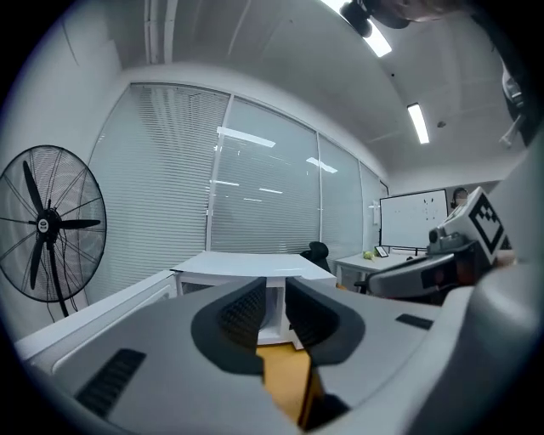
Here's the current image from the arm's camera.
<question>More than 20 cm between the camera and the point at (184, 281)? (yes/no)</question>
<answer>yes</answer>
